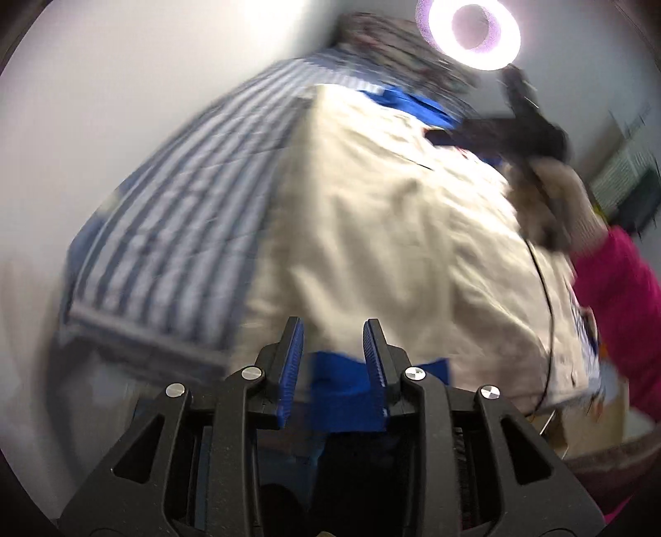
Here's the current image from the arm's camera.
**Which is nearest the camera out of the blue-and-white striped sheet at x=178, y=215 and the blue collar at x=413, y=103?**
the blue-and-white striped sheet

